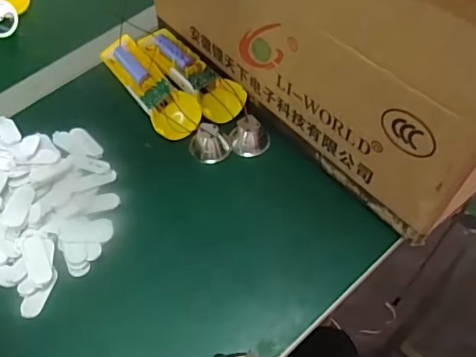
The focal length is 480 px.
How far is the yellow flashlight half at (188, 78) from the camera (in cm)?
54.8
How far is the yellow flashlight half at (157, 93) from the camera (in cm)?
54.2
